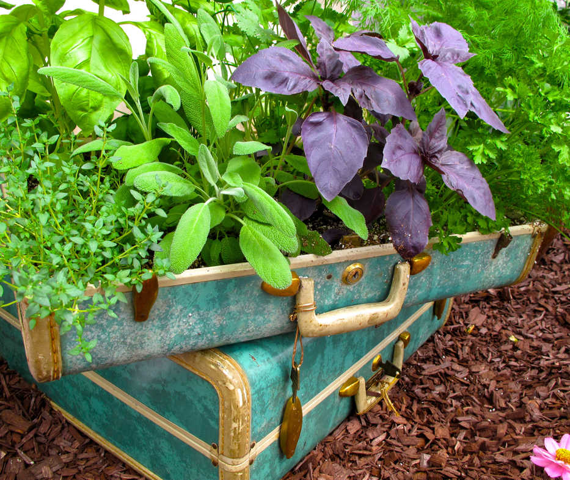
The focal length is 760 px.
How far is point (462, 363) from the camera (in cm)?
110.8
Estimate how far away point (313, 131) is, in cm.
68.7
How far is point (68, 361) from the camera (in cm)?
66.6
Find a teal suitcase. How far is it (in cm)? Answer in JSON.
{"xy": [264, 312], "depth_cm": 74.7}
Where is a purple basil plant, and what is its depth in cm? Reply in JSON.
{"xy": [383, 102], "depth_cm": 70.3}
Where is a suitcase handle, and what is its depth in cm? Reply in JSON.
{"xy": [351, 312], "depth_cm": 78.7}
